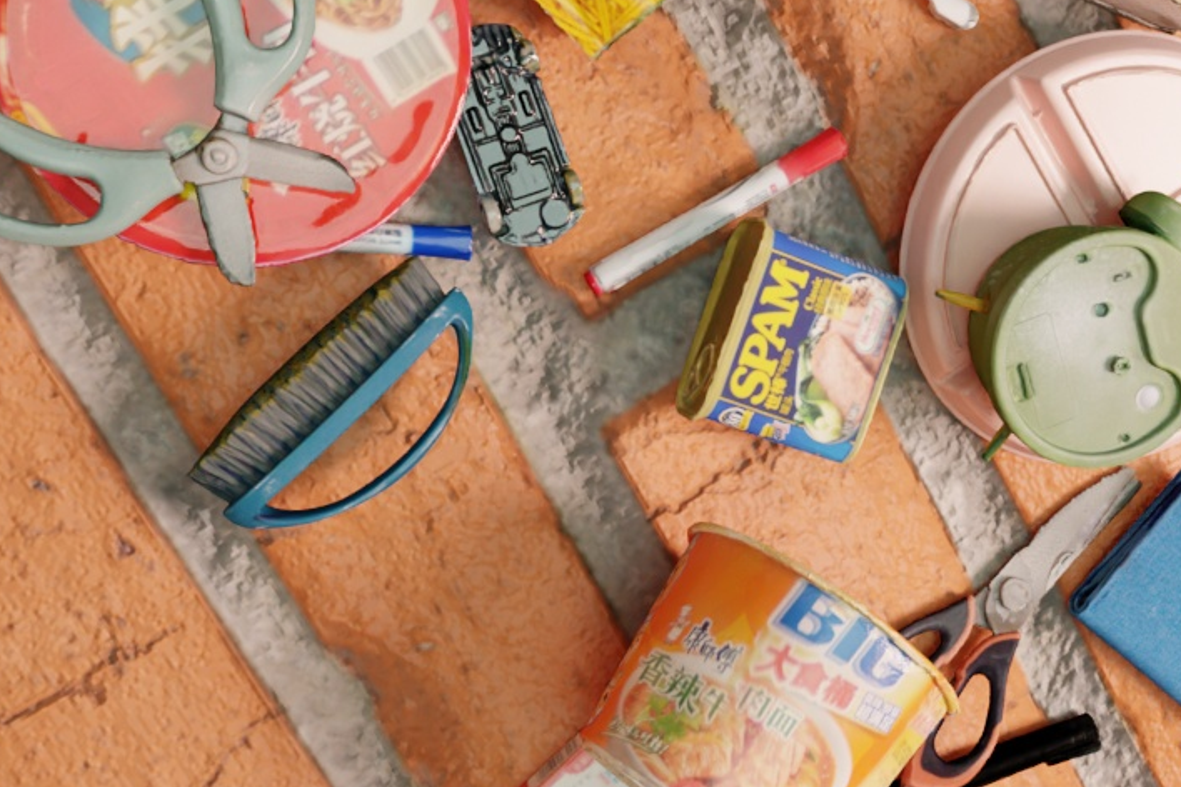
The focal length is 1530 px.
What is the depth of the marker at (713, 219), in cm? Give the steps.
Edges: (588, 286), (845, 138)
Physical span parallel to the image plane: about 14.5 cm
Span in the image = sqrt((845 - 588)^2 + (286 - 138)^2) = 297 px
Distance from the camera = focal length * physical span / span in the image = 1530 * 14.5 / 297 = 74.7 cm
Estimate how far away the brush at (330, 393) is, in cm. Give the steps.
Edges: (231, 521), (467, 301)
Physical span parallel to the image plane: about 14.6 cm
Span in the image = sqrt((467 - 231)^2 + (521 - 301)^2) = 323 px
Distance from the camera = focal length * physical span / span in the image = 1530 * 14.6 / 323 = 69.2 cm
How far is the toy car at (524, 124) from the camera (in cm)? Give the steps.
Edges: (475, 25), (547, 245)
Physical span parallel to the image plane: about 10.8 cm
Span in the image = sqrt((547 - 475)^2 + (245 - 25)^2) = 231 px
Distance from the camera = focal length * physical span / span in the image = 1530 * 10.8 / 231 = 71.5 cm
